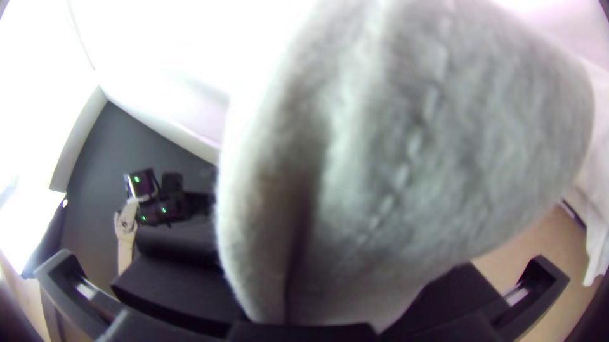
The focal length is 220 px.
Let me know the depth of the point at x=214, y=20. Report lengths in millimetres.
357 millimetres
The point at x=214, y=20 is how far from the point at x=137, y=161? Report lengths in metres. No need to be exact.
1.63 metres
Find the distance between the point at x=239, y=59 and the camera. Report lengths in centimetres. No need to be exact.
45 centimetres
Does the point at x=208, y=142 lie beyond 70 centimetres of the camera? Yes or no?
yes
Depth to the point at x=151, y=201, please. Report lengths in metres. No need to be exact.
0.36 metres
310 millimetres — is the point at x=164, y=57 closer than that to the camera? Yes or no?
no
